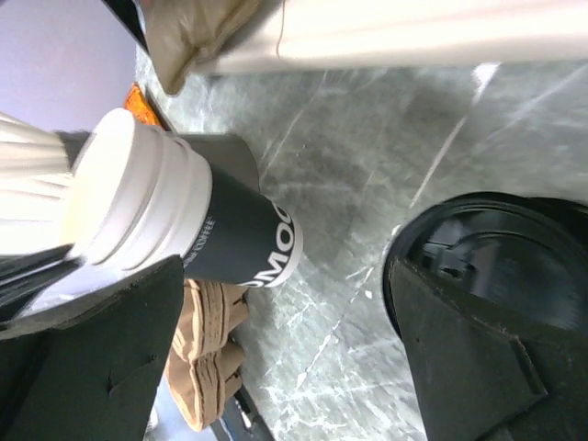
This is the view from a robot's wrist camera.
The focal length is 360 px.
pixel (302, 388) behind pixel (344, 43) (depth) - 13.7 cm
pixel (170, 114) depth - 48.4 cm
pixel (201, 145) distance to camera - 32.8 cm
